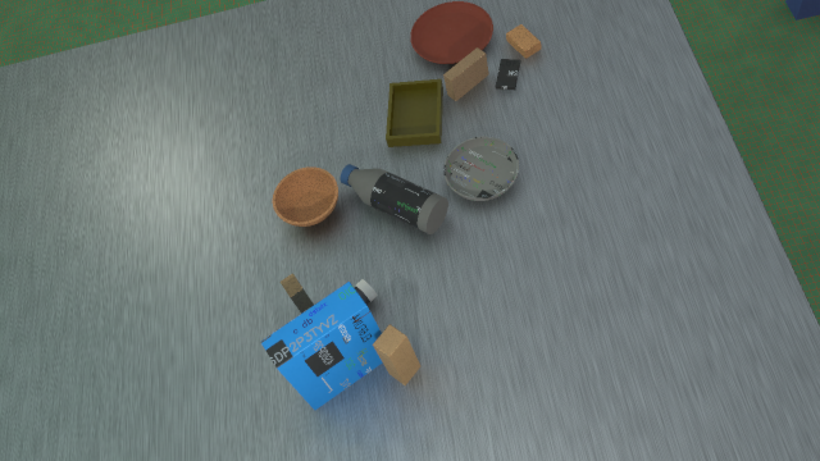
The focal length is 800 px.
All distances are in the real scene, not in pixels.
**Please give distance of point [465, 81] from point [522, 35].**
12.6 centimetres

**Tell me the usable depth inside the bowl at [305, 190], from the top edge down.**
3.1 centimetres

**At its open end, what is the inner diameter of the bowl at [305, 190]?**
9.0 centimetres

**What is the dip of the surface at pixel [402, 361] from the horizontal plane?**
90 degrees

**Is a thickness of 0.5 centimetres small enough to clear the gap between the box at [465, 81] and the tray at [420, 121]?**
yes

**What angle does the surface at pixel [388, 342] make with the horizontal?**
1 degree

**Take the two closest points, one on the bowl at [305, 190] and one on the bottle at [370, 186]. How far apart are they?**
0.6 centimetres

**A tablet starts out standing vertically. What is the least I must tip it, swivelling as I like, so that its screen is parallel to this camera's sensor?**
58 degrees

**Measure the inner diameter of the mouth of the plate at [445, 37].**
13.0 centimetres

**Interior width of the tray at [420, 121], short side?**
7.0 centimetres

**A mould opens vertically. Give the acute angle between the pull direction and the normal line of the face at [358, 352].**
90 degrees

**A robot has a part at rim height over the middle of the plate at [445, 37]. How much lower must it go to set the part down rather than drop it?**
1.0 centimetres

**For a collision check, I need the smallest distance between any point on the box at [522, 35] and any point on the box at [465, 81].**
6.2 centimetres

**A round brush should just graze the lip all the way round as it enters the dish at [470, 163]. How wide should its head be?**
10.3 centimetres

